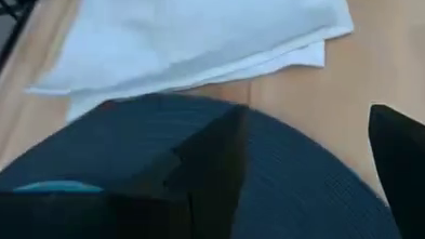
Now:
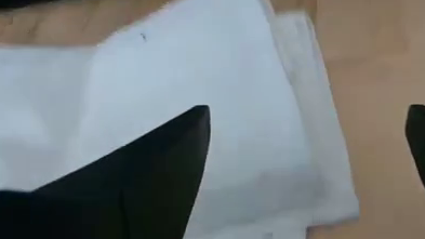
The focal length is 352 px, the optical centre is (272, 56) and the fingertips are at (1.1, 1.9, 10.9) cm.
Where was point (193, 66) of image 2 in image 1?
out of view
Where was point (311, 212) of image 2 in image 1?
[326, 31]
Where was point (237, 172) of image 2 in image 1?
[279, 15]
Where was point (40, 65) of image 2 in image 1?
out of view
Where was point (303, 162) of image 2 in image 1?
[321, 1]
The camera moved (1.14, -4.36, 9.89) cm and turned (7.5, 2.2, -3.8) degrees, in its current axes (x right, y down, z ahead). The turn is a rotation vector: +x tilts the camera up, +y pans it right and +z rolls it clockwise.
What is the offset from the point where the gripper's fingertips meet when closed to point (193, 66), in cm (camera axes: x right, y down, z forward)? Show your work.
In image 1: out of view, so can't triangulate
Depth by eye ≈ 18.3 cm
Right of the camera = (x − centre x) × depth / focal length = (193 − 272) × 18.3 / 352 = -4.1 cm
Down from the camera = (y − centre y) × depth / focal length = (66 − 56) × 18.3 / 352 = 0.5 cm
From the fingertips = (right, down, depth) − fingertips = (-4.1, 0.5, 18.3) − (1.1, 1.9, 10.9) = (-5.2, -1.4, 7.4) cm
If I closed now, would that point be between the fingertips? no
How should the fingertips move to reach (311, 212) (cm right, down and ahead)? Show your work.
In image 1: (326, 31)
Lens distortion: small
With the camera's turn undone = (326, 31) rotated by (-7.5, -2.2, 3.8) degrees = (312, 80)
Parallax in y = 80 − 212 = -132 px
Pixels from centre = 80 − 56 = 24 px
Depth = (focal length × move down − pixels from centre × move ahead) / parallax = (352 × (-4.36) − 24 × 9.89) / (-132) = (-1534.72 − 237.36) / (-132) = -1772.08 / (-132) = 13.4 cm
Right of the camera = (x − centre x) × depth / focal length = (311 − 272) × 13.4 / 352 = 1.5 cm
Down from the camera = (y − centre y) × depth / focal length = (212 − 56) × 13.4 / 352 = 5.9 cm
From the fingertips = (right, down, depth) − fingertips = (1.5, 5.9, 13.4) − (1.1, 1.9, 10.9) = (0.4, 4.0, 2.5) cm
If I closed now, would that point be between the fingertips? no
